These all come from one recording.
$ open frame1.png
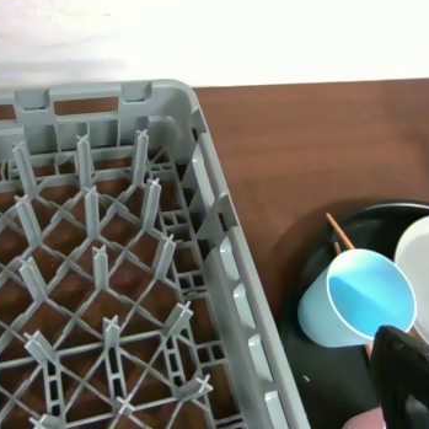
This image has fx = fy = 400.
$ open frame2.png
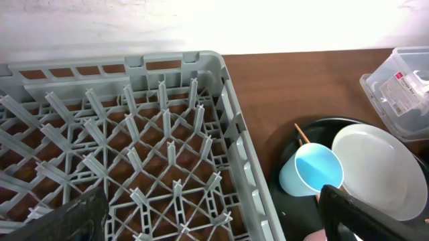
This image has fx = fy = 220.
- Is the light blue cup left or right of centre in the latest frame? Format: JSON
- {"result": "right"}
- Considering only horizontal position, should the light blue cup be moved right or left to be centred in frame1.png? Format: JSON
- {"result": "left"}
